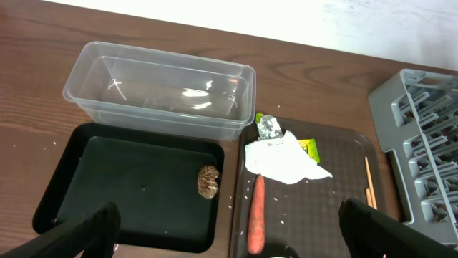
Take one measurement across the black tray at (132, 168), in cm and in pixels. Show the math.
True size ~ 27.3 cm
Edges: (52, 176), (218, 197)
Size in the image = sqrt((218 - 52)**2 + (197 - 176)**2) = 167 px
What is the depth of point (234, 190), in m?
0.437
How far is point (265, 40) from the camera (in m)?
0.632
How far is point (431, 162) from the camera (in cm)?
41.3
